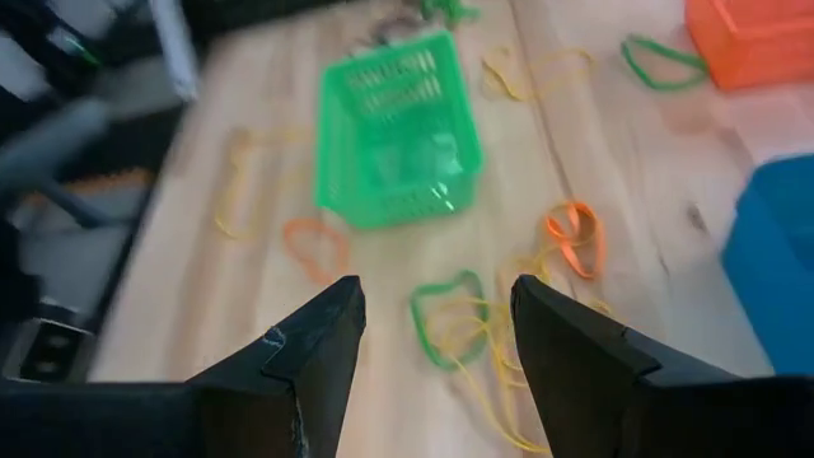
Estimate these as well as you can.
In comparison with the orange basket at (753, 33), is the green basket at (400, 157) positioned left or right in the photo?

Left

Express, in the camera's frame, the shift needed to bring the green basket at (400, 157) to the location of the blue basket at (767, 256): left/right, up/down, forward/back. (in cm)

Right by 17.2 cm, down by 7.2 cm, back by 16.1 cm

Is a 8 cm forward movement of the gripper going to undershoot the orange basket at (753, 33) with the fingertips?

Yes

